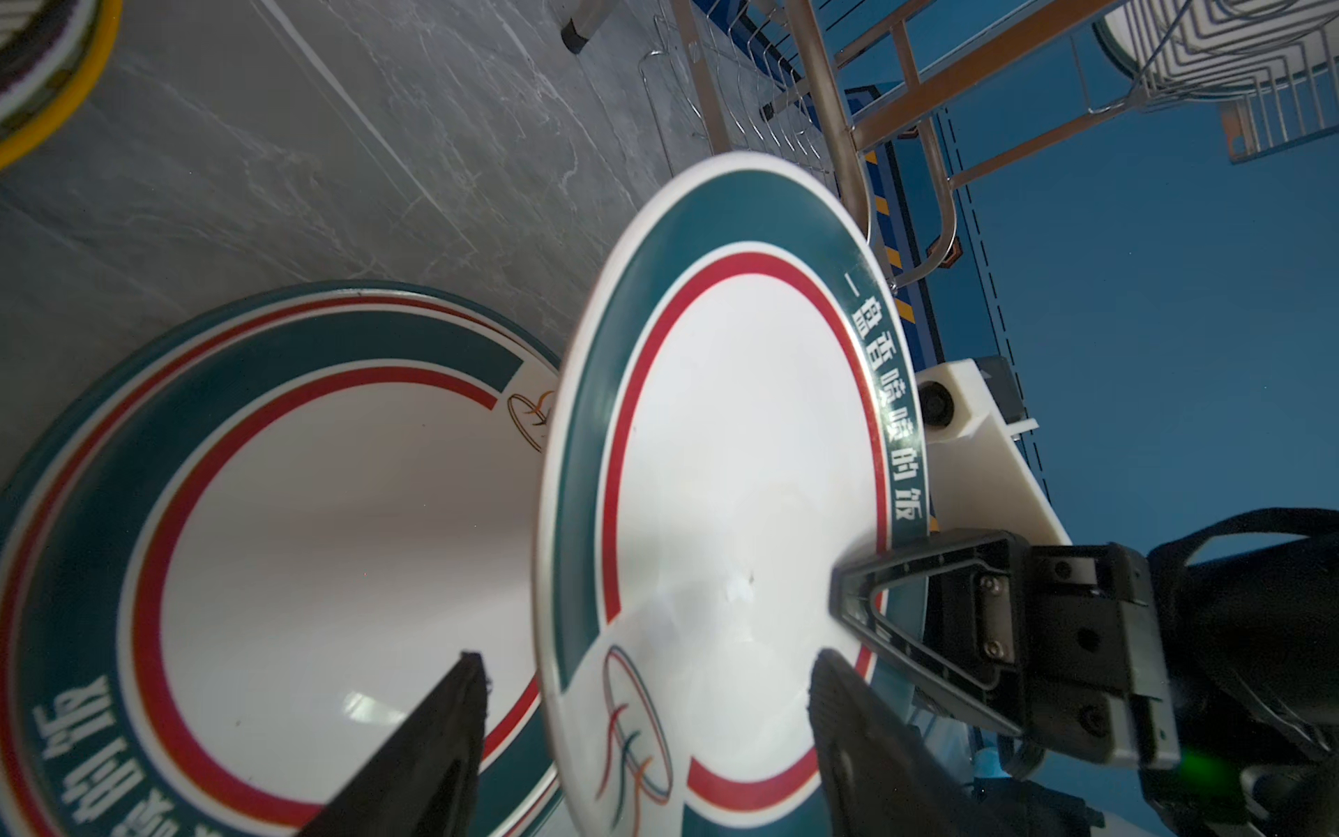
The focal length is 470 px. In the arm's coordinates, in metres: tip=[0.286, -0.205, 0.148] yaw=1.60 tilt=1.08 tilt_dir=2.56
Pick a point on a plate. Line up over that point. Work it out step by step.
Plate: pixel (267, 515)
Spot straight below the gripper: (640, 673)
Offset right in the picture ≈ -0.053 m
Offset up in the picture ≈ 0.037 m
Picture right, in the arm's axes = (cos(yaw), sin(yaw)) = (cos(1.60), sin(1.60)) = (-0.029, 1.000)
Picture up, in the arm's axes = (-sin(yaw), cos(yaw)) = (-1.000, -0.029)
Move = offset right × picture right + offset up × picture up = -0.053 × (-0.029, 1.000) + 0.037 × (-1.000, -0.029) = (-0.035, -0.054) m
New position = tip + move = (0.286, -0.205) + (-0.035, -0.054) = (0.251, -0.259) m
Length of the move = √((-0.035)² + (-0.054)²) = 0.064 m
Lined up before moving (within 0.02 m)? 0.064 ≥ 0.02, so no
